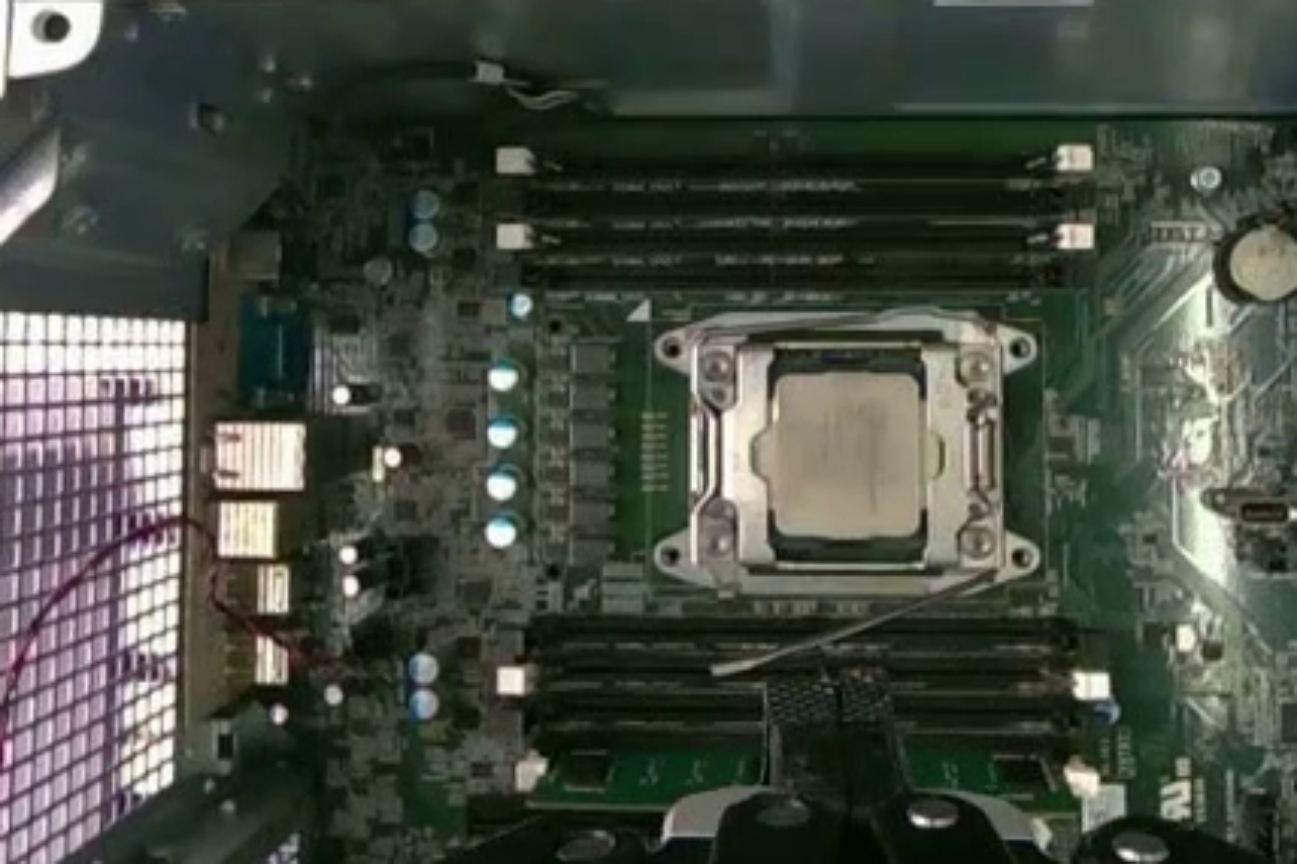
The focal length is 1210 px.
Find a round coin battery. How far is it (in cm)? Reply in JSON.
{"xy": [1268, 259], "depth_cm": 32.1}
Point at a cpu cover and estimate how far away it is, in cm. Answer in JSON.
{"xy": [843, 350], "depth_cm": 32.3}
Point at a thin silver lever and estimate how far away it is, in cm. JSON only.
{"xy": [843, 635], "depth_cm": 31.8}
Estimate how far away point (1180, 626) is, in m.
0.32
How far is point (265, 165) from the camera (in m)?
0.28
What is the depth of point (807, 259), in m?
0.33
